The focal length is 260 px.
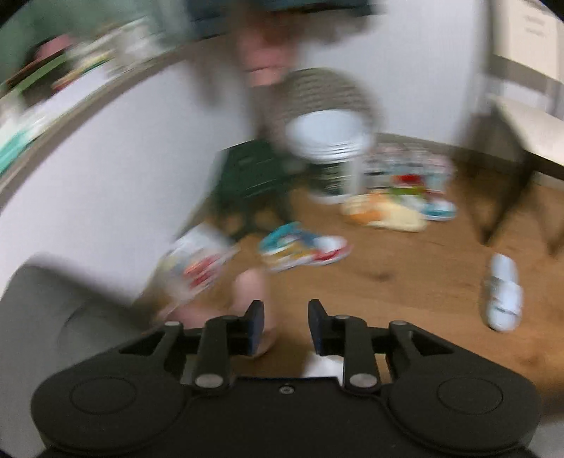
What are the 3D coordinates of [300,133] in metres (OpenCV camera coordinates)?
(0.045, -0.348, 0.767)

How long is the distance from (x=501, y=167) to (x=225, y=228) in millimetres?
1198

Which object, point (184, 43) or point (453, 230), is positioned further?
point (453, 230)

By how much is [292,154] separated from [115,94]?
0.601 metres

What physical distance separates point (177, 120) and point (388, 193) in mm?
730

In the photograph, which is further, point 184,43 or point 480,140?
point 480,140

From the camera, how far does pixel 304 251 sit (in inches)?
28.09

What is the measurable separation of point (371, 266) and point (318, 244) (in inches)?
6.60

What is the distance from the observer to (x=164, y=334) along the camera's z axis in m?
0.077

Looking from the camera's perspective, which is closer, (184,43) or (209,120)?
(184,43)

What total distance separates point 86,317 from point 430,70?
116.8 cm

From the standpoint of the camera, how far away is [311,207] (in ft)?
2.976

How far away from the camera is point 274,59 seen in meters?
0.634

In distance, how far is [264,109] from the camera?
1.097m

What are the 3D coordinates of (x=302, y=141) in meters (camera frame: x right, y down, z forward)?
(0.049, -0.312, 0.747)

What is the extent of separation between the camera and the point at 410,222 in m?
0.764

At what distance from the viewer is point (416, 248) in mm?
740

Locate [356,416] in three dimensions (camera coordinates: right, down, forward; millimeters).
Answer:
(15, 37, 46)

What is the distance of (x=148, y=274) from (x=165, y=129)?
17.96 inches

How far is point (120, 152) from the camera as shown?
0.556m

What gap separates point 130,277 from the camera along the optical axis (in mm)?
674
